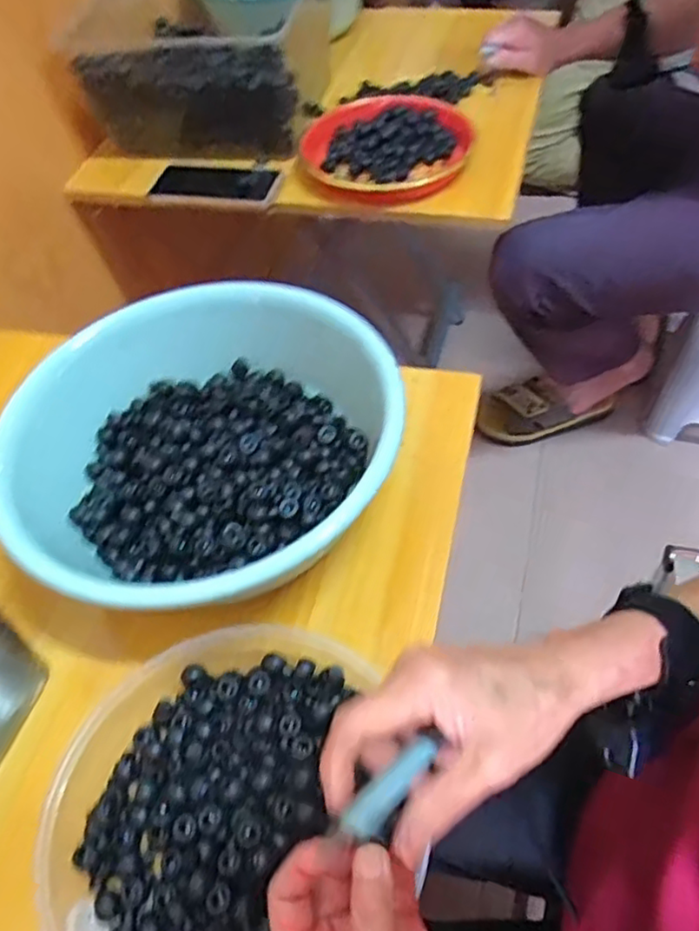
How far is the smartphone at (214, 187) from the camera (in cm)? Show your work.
Edges: (153, 183), (278, 187)
True size across the view ≈ 16.2 cm
Size in pixels = sqrt((278 - 153)^2 + (187 - 183)^2) = 125 px
Focal length ≈ 640 px
Depth = focal length * true size / size in pixels = 640 * 16.2 / 125 = 82.9 cm
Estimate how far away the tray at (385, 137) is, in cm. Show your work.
Edges: (299, 146), (471, 146)
True size across the view ≈ 23.0 cm
Size in pixels = 471 - 299 = 172 px
Depth = focal length * true size / size in pixels = 640 * 23.0 / 172 = 85.6 cm
